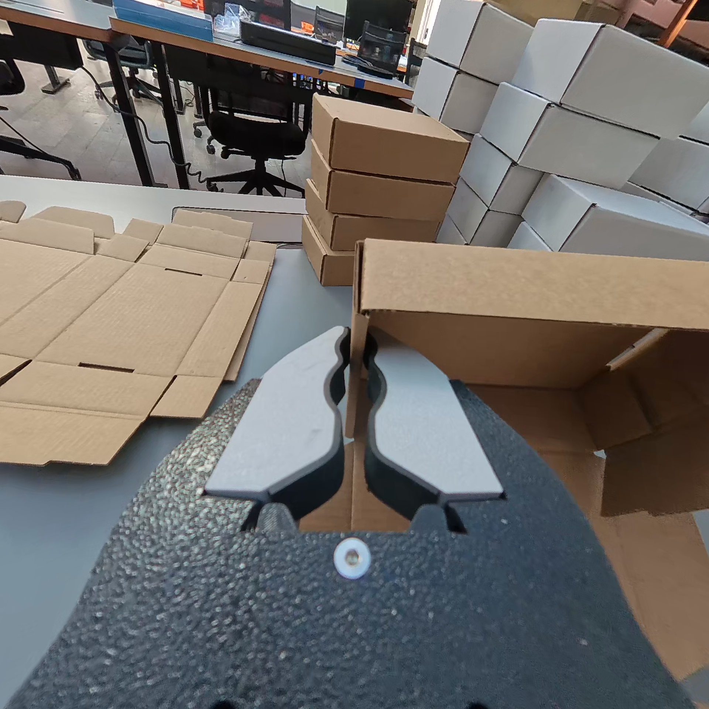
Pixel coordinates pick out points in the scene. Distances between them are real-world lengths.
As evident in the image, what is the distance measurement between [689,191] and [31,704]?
583mm

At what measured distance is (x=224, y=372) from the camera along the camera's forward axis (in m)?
0.252

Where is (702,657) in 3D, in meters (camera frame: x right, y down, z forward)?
(0.149, 0.129, 0.127)

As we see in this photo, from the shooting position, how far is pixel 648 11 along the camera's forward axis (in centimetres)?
497.8

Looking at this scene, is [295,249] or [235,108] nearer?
[295,249]

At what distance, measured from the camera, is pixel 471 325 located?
150mm

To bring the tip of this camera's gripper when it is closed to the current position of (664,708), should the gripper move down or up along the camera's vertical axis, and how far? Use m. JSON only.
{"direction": "down", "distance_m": 0.056}

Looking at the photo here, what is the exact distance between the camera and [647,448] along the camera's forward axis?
0.510 ft

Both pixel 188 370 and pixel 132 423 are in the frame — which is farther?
pixel 188 370

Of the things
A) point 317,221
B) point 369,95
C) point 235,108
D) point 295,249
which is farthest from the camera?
point 235,108

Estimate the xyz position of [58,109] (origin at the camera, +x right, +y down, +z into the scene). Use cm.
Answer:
(-246.5, -204.1, 247.4)

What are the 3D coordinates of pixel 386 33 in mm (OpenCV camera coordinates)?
(303, -3086, 2856)

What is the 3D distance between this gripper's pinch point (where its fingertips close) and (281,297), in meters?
0.232

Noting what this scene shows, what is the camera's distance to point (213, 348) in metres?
0.270

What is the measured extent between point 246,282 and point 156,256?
109 mm

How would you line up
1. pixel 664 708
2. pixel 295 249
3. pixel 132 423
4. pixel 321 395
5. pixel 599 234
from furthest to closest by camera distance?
pixel 295 249, pixel 599 234, pixel 132 423, pixel 321 395, pixel 664 708

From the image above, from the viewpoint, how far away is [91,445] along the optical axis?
0.609 ft

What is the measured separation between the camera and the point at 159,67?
1.308 m

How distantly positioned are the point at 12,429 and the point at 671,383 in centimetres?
37.0

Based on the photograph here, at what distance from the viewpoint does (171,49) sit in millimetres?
1122

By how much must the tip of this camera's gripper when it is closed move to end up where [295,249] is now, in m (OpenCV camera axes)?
(-0.084, -0.140, 0.285)

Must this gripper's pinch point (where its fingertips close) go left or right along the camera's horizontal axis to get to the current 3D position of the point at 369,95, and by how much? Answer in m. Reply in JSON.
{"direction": "right", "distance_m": 0.070}

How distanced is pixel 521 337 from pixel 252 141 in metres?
2.023

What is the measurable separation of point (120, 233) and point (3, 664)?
0.397 metres

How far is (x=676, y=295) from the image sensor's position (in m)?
0.098

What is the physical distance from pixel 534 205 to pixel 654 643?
1.287 feet

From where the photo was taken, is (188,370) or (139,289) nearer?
(188,370)
